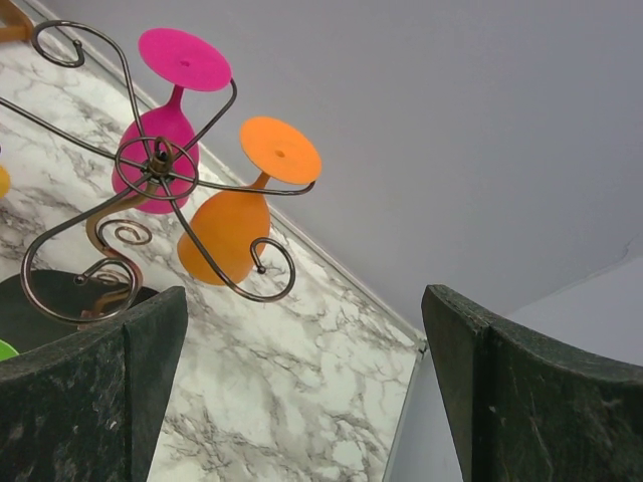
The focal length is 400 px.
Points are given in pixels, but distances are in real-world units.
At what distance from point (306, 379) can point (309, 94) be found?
44.8 centimetres

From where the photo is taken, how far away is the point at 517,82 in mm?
500

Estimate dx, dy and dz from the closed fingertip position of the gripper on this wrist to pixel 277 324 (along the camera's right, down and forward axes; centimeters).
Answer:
(-6.8, 11.5, 49.6)

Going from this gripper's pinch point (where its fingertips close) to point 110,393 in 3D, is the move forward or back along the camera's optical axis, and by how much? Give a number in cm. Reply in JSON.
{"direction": "back", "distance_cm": 5.7}

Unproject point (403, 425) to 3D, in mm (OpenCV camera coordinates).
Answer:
(139, 317, 683)

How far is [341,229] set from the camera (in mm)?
754

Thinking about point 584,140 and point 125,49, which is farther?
point 125,49

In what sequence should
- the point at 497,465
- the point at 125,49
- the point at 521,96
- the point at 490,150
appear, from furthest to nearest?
the point at 125,49, the point at 490,150, the point at 521,96, the point at 497,465

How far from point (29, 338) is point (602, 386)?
1.773 feet

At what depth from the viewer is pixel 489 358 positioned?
94 millimetres

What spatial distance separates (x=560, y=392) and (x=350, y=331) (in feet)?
2.196

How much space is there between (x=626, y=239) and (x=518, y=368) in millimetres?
624

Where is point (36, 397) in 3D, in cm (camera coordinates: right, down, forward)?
(-5.0, 2.7, 6.9)

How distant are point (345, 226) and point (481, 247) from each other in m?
0.243

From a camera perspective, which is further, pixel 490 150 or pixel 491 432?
pixel 490 150

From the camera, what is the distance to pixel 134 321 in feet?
0.345

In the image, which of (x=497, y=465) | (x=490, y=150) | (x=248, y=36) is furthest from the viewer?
(x=248, y=36)

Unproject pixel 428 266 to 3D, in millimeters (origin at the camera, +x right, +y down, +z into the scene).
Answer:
(193, 44, 728)

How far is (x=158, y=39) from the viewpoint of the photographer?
324 mm

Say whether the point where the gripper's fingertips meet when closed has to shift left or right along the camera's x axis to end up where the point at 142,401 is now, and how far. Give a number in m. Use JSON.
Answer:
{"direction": "left", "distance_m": 0.044}

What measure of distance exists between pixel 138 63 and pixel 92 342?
2.523 ft

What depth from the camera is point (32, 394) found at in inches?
2.66

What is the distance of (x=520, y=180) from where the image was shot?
571 mm

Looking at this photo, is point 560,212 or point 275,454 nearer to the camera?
point 275,454

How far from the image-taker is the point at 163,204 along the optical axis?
1.351 ft

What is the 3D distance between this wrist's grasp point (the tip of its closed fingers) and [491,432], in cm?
7.8

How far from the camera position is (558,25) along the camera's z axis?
1.478ft
